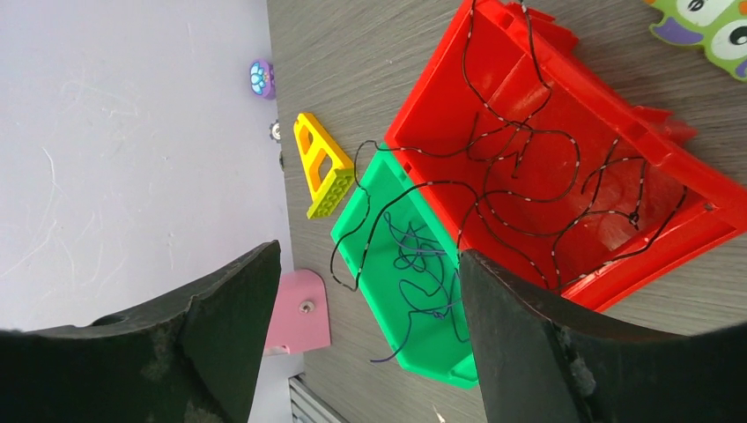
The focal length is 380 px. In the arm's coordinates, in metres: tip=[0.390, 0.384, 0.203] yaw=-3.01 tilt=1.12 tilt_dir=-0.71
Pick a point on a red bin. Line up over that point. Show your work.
Red bin: at (696, 220)
Spot straight below the gripper: (586, 216)
Error right in the image ~ 0.068 m
Error up in the image ~ 0.010 m
Image right, in the arm's axes = (cos(yaw), sin(yaw)) = (cos(-3.01), sin(-3.01)) = (-0.991, -0.131)
Image up, in the arm's axes = (-sin(yaw), cos(yaw)) = (0.131, -0.991)
Move = error right * image right + error up * image up = 0.068 * (-0.991, -0.131) + 0.010 * (0.131, -0.991) = (-0.066, -0.019) m
Target = tip + move = (0.390, 0.384) + (-0.066, -0.019) = (0.324, 0.365) m
Length of the move = sqrt((-0.066)**2 + (-0.019)**2) = 0.069 m
Already lined up (within 0.02 m)? 0.069 >= 0.02, so no
